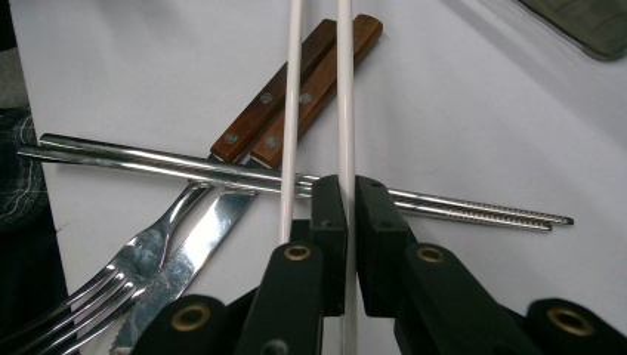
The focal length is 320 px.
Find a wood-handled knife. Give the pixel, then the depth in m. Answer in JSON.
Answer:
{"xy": [326, 67], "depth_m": 0.159}

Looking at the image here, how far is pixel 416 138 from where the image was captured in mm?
149

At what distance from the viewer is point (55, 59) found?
206 mm

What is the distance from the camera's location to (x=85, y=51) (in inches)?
8.14

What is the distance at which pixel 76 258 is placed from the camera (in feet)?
0.48

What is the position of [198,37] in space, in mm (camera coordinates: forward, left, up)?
(198, 71, 86)

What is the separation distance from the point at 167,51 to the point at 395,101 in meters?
0.14

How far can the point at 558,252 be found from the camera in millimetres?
121

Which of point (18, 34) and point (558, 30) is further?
point (18, 34)

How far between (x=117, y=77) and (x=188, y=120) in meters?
0.06

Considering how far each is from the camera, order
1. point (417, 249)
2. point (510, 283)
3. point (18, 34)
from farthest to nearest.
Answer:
point (18, 34)
point (510, 283)
point (417, 249)

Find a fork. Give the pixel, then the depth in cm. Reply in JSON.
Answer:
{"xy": [139, 256], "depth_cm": 13.8}

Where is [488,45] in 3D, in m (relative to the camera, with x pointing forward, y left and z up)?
(0.165, -0.091, 0.068)

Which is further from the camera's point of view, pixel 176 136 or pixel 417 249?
pixel 176 136

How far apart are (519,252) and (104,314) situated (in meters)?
0.17

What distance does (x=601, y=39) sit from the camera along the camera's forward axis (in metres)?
0.15

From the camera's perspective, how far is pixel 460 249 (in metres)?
0.13

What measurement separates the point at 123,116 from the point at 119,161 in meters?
0.04

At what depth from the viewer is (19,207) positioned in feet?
0.74
